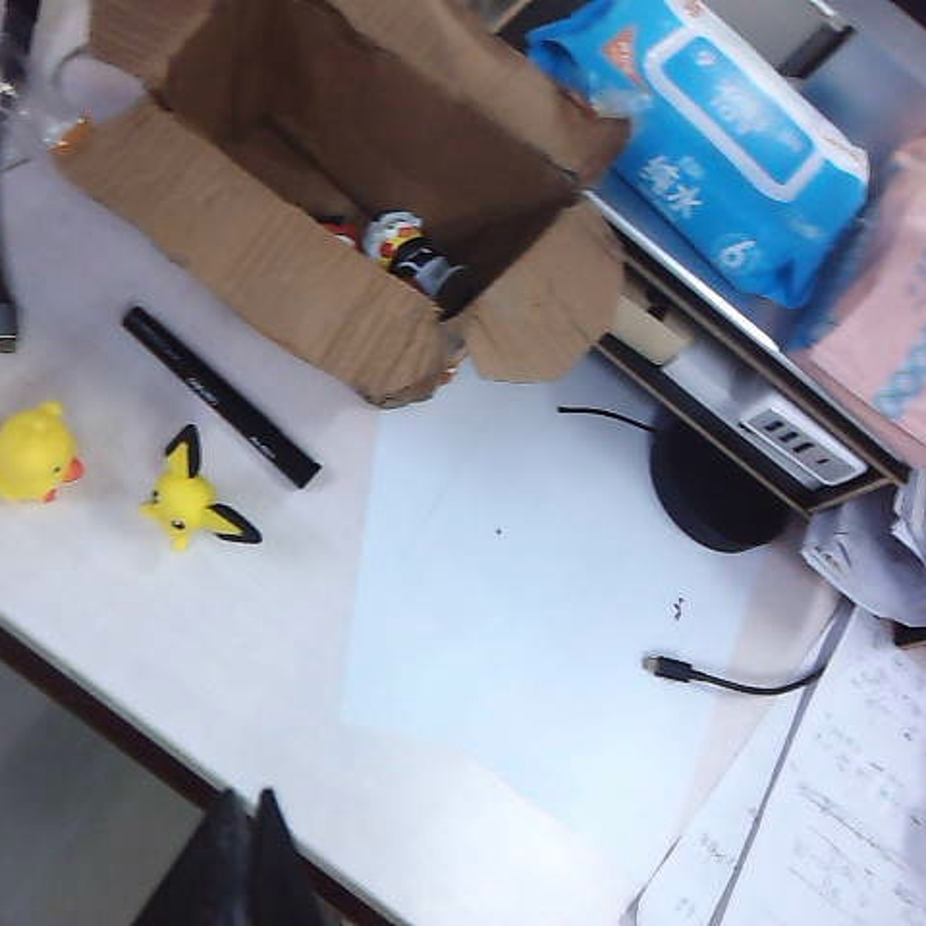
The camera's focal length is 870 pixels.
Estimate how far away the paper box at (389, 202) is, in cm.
42.4
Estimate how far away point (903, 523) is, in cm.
50.8
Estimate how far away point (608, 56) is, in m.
0.489
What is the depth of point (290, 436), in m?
0.513
